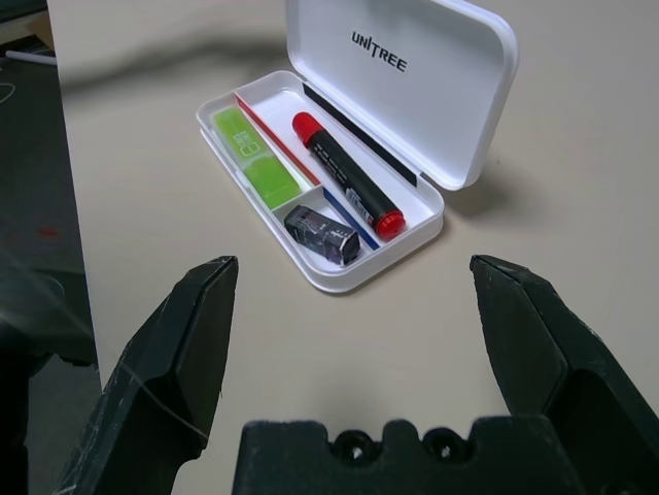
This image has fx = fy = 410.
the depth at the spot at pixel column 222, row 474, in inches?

around 6.5 in

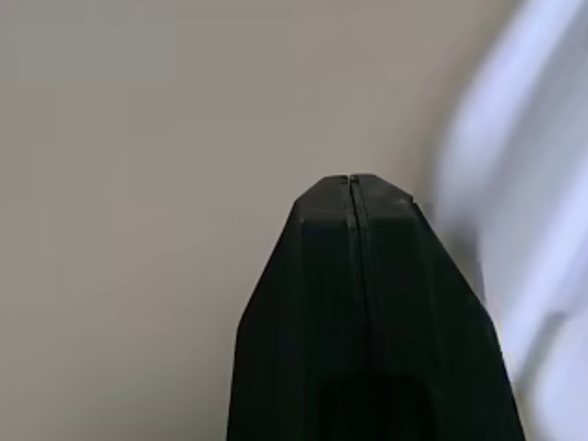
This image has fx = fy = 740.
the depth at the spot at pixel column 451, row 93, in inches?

around 8.6 in

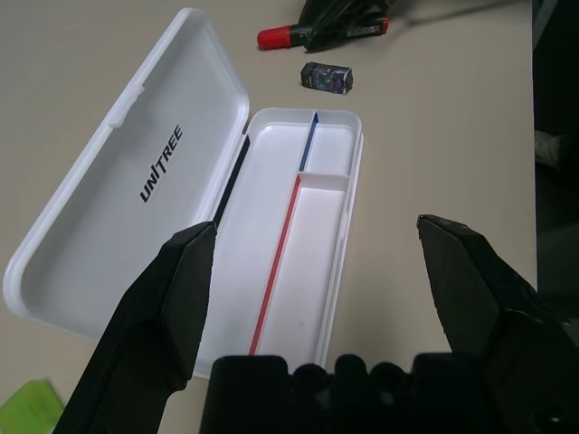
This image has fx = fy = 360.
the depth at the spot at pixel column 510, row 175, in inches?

around 9.3 in

